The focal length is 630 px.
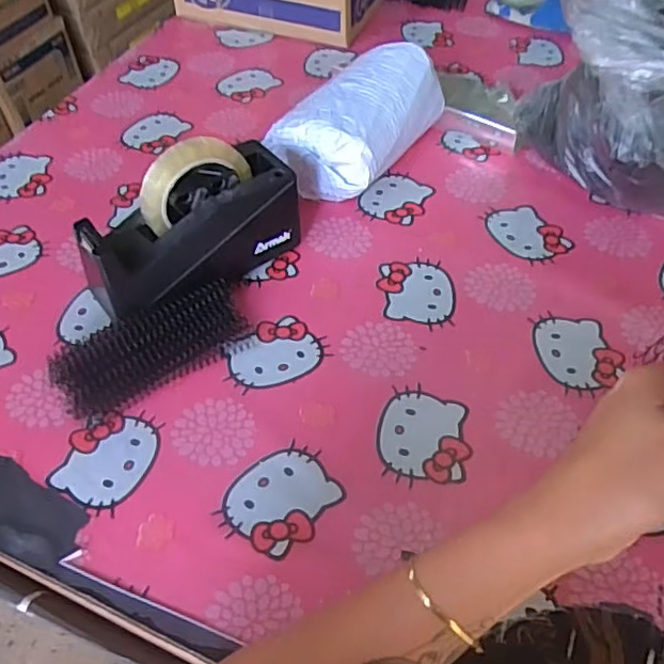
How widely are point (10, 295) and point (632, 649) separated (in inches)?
23.90

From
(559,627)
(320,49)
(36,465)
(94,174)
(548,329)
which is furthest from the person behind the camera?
(320,49)

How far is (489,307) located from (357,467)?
0.213 m

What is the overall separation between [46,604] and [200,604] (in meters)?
0.126

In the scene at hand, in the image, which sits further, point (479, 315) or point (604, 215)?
point (604, 215)

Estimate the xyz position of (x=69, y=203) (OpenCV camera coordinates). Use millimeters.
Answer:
(-297, -146, 715)

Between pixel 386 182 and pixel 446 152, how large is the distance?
3.84 inches

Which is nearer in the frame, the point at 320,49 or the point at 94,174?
the point at 94,174

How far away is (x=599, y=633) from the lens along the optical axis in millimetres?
419

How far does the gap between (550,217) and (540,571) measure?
1.610 ft

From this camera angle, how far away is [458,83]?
886 mm

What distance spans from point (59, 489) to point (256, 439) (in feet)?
0.508

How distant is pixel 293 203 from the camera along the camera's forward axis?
24.22 inches

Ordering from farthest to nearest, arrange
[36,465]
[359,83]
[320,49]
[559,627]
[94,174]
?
1. [320,49]
2. [94,174]
3. [359,83]
4. [36,465]
5. [559,627]

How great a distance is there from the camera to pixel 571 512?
276mm

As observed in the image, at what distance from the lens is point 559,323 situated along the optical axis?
0.590 meters

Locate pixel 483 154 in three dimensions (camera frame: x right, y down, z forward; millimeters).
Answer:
(183, -215, 765)

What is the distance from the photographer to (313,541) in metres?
0.459

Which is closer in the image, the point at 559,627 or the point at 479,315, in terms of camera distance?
the point at 559,627

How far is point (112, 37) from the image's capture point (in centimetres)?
248.5

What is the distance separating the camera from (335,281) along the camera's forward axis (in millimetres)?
630

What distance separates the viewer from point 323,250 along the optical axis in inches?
26.01

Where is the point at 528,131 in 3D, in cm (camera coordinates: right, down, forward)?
(23.5, -23.8, 75.2)
